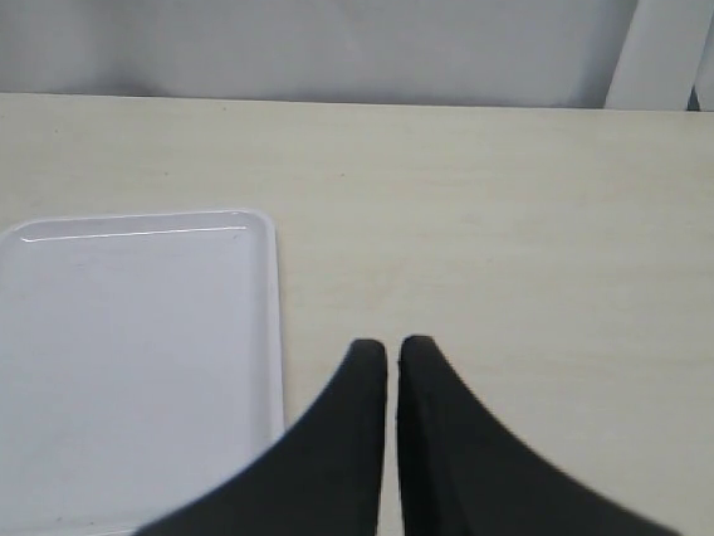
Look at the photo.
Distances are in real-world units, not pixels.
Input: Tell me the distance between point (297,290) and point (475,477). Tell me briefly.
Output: ~368 millimetres
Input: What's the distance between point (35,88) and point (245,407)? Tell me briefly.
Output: Roughly 532 millimetres.
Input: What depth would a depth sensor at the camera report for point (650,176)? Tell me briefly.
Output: It's 568 millimetres away.
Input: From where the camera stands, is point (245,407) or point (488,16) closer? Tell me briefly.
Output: Point (245,407), it seems.
